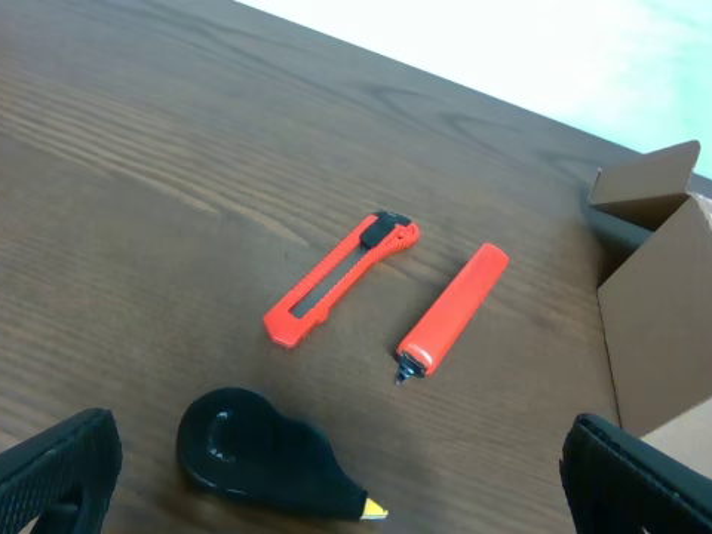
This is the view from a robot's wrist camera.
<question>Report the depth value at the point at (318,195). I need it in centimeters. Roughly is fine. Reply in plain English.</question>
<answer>From the lens, the point at (318,195) is about 36 cm away.</answer>
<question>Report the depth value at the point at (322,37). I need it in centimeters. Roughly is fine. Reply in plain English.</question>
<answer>From the lens, the point at (322,37) is about 55 cm away.</answer>
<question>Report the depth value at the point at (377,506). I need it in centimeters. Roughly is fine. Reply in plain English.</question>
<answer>From the lens, the point at (377,506) is about 21 cm away.</answer>
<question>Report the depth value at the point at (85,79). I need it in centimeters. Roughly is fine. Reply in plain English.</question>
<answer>From the lens, the point at (85,79) is about 37 cm away.</answer>
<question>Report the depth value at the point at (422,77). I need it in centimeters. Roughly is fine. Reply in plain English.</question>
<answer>From the lens, the point at (422,77) is about 55 cm away.</answer>
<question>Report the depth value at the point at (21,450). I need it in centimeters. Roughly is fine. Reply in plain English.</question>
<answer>From the lens, the point at (21,450) is about 7 cm away.</answer>
